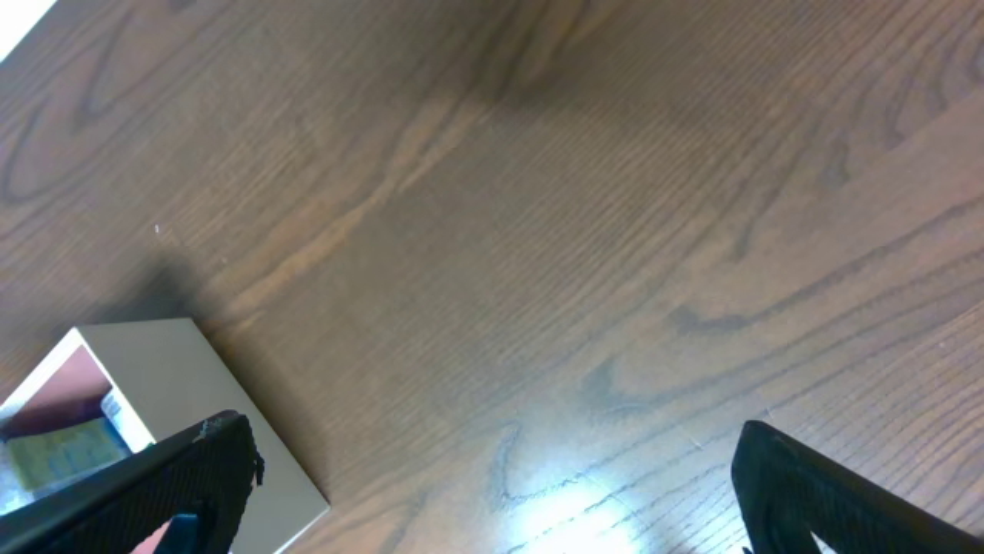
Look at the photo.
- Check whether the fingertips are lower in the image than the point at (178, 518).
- No.
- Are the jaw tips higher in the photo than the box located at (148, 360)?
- No.
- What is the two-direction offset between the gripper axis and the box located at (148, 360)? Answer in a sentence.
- Shift 9.1 in left and 4.7 in down.
